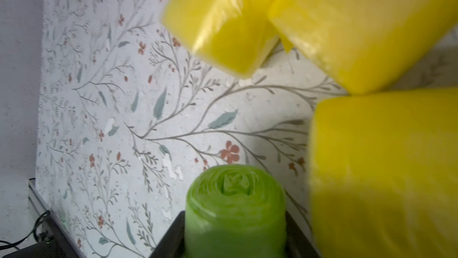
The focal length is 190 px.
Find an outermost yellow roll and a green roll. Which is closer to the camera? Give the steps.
Outermost yellow roll: pixel (410, 154), depth ≈ 4.6 cm
Green roll: pixel (236, 229), depth ≈ 6.7 cm
Compare the depths: 4.6 < 6.7
Closer to the camera: outermost yellow roll
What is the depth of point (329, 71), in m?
0.06
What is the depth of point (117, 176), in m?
0.23
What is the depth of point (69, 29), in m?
0.35
